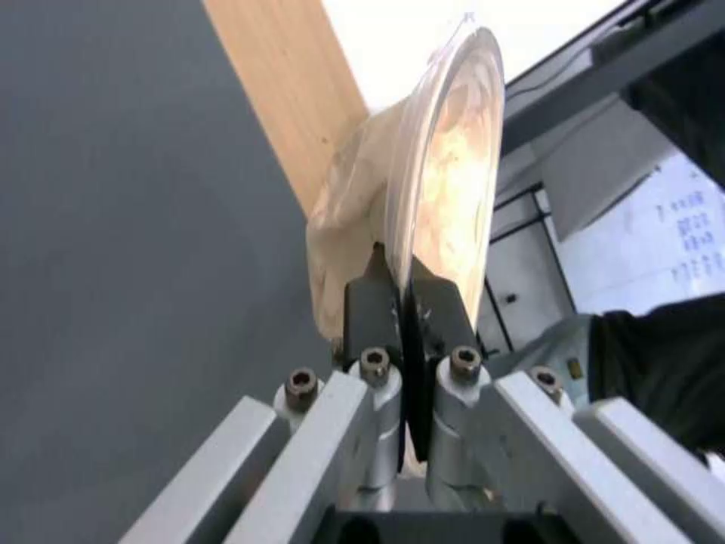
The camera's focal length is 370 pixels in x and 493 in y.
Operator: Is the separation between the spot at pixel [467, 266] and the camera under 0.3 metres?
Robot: yes
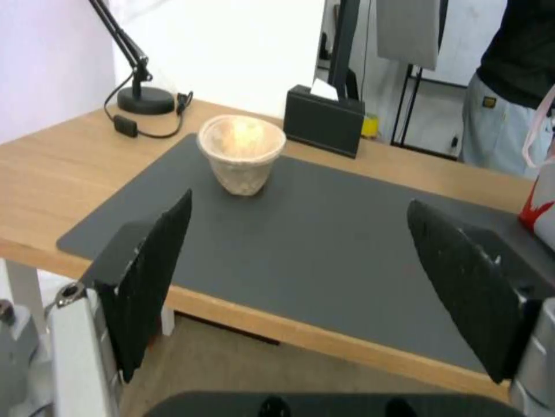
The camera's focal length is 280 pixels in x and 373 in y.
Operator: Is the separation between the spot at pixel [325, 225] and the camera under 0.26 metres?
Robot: no
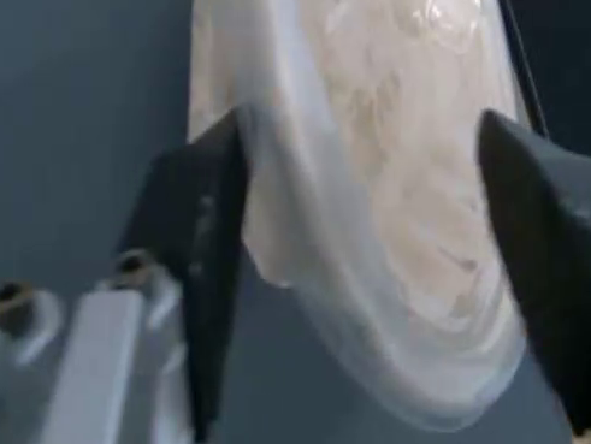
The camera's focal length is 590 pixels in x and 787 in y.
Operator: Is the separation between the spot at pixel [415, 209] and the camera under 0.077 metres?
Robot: no
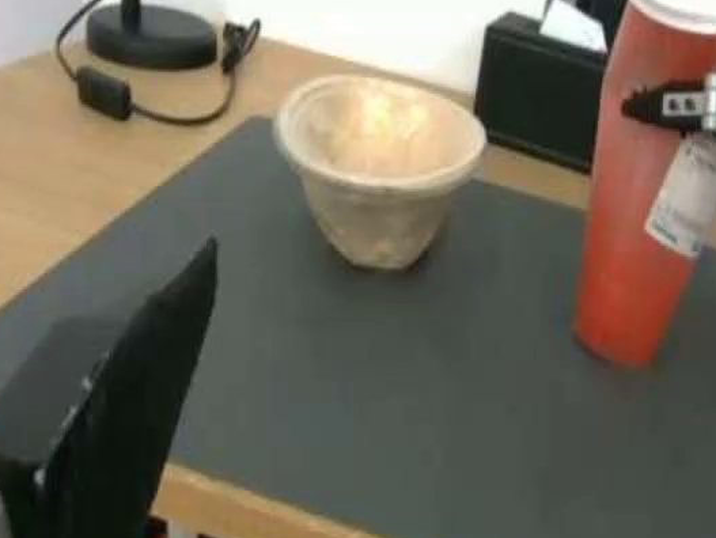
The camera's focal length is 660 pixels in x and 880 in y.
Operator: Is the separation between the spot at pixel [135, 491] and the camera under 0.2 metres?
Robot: yes
